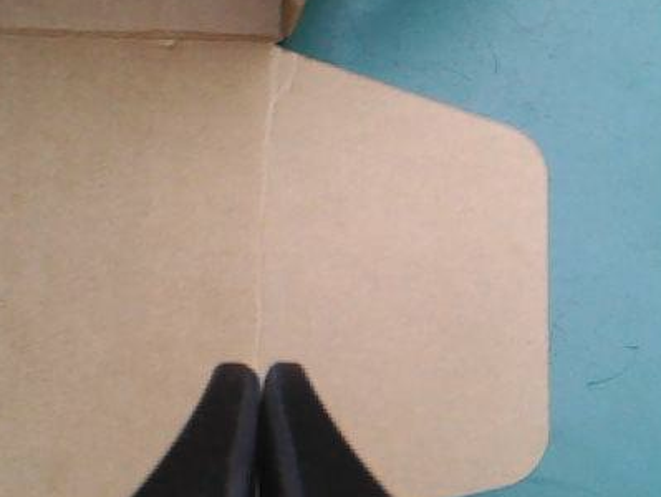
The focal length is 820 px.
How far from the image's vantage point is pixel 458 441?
284mm

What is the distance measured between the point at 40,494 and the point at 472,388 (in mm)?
153

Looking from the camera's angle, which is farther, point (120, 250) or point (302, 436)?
point (120, 250)

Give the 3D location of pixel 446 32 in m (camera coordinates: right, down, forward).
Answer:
(0.042, -0.079, 0.301)

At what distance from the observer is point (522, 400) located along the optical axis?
286mm

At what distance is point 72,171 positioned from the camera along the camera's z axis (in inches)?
11.66

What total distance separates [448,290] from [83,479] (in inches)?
5.61

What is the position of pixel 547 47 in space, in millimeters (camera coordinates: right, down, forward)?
(77, -72, 300)

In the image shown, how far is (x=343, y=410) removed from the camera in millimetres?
286

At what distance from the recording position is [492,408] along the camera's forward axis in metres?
0.286

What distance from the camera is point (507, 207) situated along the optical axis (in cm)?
29.4

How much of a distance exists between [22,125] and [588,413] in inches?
8.85

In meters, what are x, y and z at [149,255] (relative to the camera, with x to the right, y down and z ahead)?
(-0.065, 0.003, 0.293)

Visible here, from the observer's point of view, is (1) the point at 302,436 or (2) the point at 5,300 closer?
(1) the point at 302,436

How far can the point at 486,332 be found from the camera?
28.9cm

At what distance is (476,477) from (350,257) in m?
0.084

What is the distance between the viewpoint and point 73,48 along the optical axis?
30.1 cm

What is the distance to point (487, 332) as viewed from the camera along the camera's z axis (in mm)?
289

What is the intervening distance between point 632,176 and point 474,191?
53 mm

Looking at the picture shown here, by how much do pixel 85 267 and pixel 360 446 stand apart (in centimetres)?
11.6
